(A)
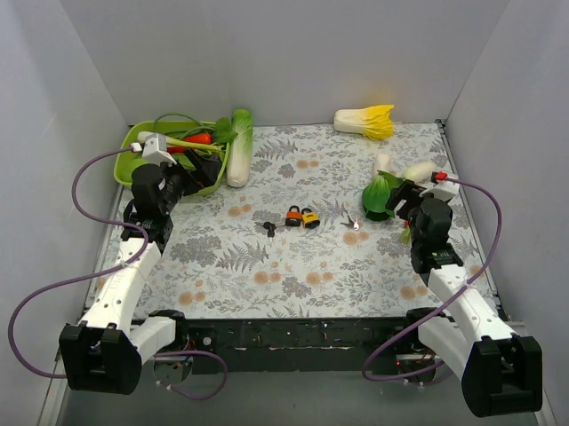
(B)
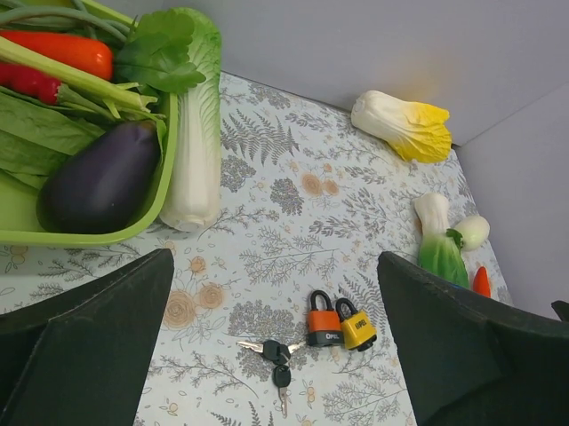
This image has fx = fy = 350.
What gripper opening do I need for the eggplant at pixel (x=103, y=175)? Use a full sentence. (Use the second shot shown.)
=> The estimated width of the eggplant at pixel (x=103, y=175) is 7.5 cm.
